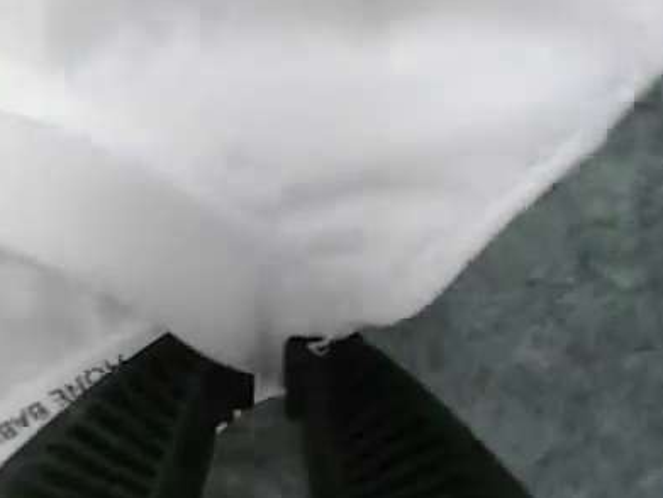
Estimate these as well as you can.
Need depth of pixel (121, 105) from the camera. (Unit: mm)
101 mm
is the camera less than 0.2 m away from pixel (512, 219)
Yes
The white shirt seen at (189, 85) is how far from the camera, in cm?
9.9 cm
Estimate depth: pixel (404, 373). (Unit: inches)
4.4 in
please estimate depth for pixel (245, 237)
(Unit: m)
0.109 m
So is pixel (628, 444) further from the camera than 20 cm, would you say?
No
